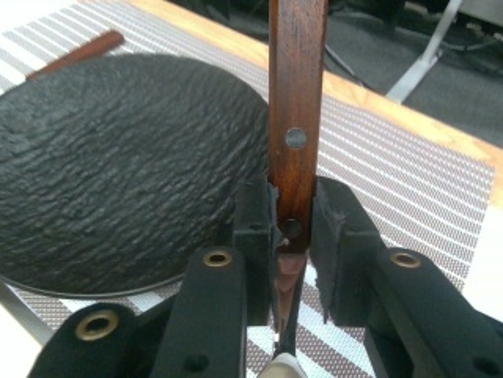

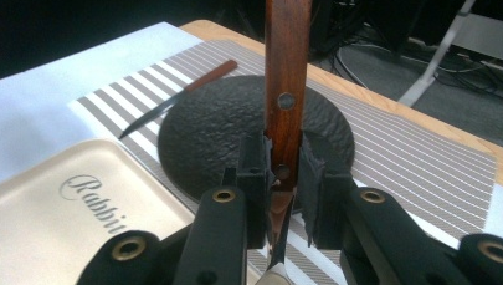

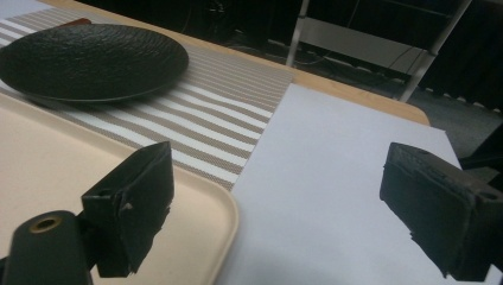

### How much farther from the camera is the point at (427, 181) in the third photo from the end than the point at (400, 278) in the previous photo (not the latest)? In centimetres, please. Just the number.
21.0

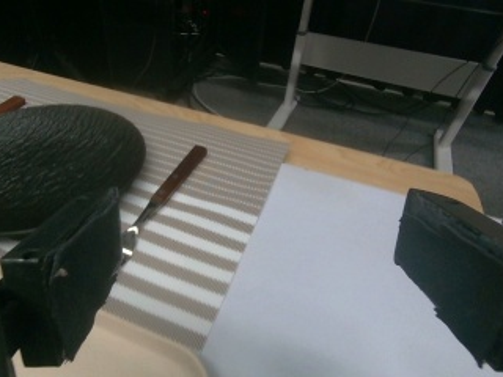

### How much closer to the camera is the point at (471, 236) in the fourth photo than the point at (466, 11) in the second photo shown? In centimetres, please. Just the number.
111.5

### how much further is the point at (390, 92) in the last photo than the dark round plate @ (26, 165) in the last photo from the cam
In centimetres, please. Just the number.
170.7

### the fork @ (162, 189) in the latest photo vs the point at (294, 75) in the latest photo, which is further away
point at (294, 75) in the latest photo

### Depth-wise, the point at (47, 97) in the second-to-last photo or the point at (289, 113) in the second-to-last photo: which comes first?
point at (47, 97) in the second-to-last photo

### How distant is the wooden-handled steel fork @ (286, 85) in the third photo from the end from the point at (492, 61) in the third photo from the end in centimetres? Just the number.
208.9

